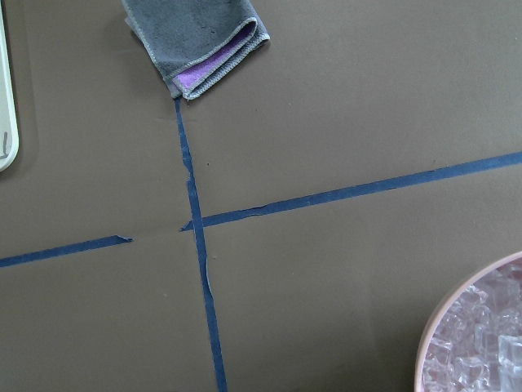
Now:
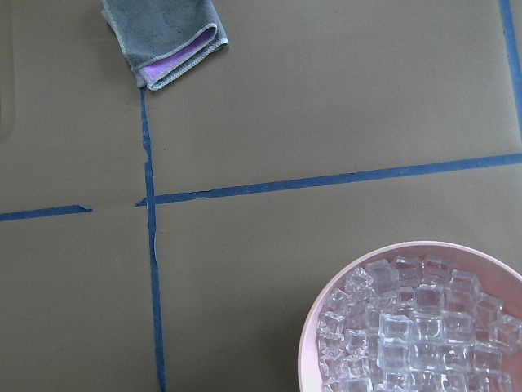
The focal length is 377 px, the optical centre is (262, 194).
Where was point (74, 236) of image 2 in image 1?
[114, 271]
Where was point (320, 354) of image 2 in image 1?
[427, 391]
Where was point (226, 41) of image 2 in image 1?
[267, 36]
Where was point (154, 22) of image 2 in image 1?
[184, 24]
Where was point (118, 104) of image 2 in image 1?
[151, 120]
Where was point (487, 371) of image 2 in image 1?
out of view
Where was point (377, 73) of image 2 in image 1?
[446, 53]
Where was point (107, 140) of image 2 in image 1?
[142, 160]
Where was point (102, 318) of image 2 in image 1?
[154, 363]
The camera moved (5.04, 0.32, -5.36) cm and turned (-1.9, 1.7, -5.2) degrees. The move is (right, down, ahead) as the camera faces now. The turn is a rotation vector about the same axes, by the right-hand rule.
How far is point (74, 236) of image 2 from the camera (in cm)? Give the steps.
Same point in image 1: (114, 271)
Lens distortion: small
Without the rotation = (114, 271) rotated by (1.9, -1.7, 5.2) degrees = (96, 245)
Shift in x = 96 - 74 = 22 px
Pixels from centre = 96 - 262 = -166 px
Depth = (focal length · move right - pixels from centre · move ahead) / shift = (377 · 5.04 - (-166) · (-5.36)) / 22 = (1900.08 - 889.76) / 22 = 1010.32 / 22 = 45.9 cm
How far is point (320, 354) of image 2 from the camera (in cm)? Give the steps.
Same point in image 1: (427, 391)
Lens distortion: small
Without the rotation = (427, 391) rotated by (1.9, -1.7, 5.2) degrees = (394, 386)
Shift in x = 394 - 320 = 74 px
Pixels from centre = 394 - 262 = 132 px
Depth = (focal length · move right - pixels from centre · move ahead) / shift = (377 · 5.04 - 132 · (-5.36)) / 74 = (1900.08 - (-707.52)) / 74 = 2607.6 / 74 = 35.2 cm
